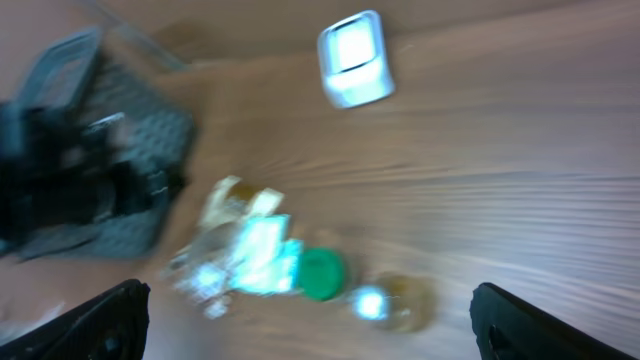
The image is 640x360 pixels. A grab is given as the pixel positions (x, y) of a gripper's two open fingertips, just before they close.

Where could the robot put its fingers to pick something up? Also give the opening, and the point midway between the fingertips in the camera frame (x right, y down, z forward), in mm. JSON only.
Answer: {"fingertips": [[382, 278], [384, 331]], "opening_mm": 48, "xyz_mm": [63, 120, 309]}

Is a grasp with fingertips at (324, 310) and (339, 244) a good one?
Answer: Yes

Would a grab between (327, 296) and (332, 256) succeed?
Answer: No

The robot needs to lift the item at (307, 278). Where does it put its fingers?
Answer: [[320, 308], [332, 244]]

